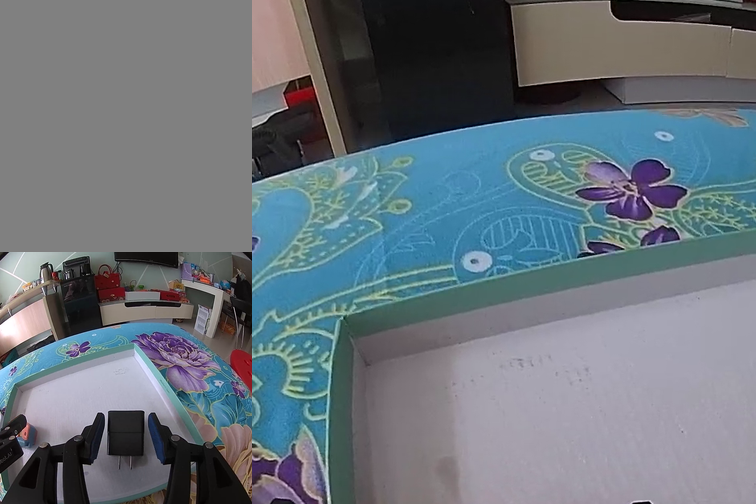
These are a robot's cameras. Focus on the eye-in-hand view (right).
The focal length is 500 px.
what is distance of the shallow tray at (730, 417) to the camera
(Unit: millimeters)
Approximately 173 mm.
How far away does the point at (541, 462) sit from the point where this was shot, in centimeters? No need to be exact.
16 cm or so.
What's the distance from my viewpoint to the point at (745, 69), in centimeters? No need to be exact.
Roughly 133 cm from the viewpoint.
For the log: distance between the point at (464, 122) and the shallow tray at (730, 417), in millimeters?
Roughly 1152 mm.
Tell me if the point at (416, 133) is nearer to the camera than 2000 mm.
Yes.
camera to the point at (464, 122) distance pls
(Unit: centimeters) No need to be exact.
Maybe 124 cm.
